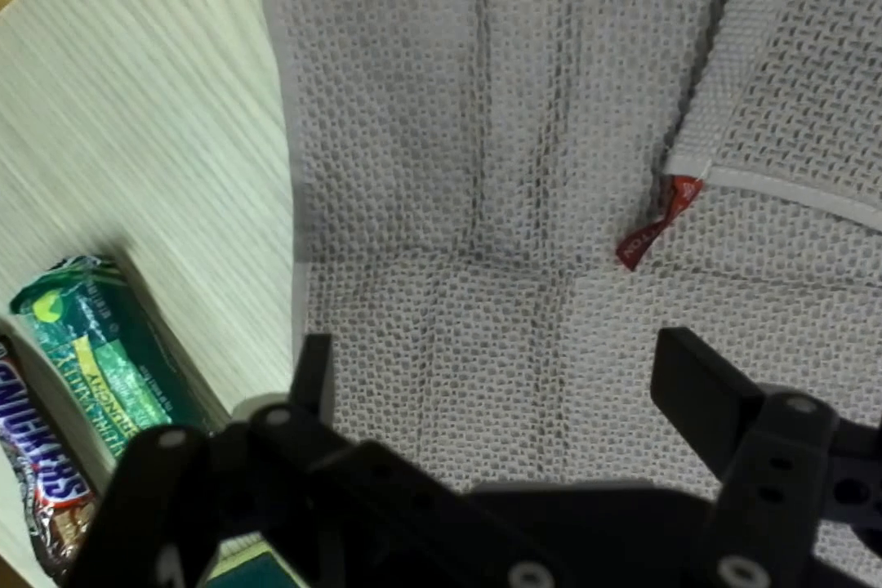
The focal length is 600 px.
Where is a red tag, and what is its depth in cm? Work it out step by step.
Position in the image: (687, 186)
Edges: (623, 263), (692, 177)
Apparent size = √((692 − 623)² + (263 − 177)²) = 110 px
Actual size ≈ 3.9 cm
Depth = focal length × actual size ÷ apparent size = 600 × 3.9 ÷ 110 = 21.3 cm
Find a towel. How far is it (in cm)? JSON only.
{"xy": [491, 113], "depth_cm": 22.4}
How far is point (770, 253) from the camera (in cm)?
23.2
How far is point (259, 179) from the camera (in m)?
0.245
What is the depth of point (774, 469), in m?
0.087
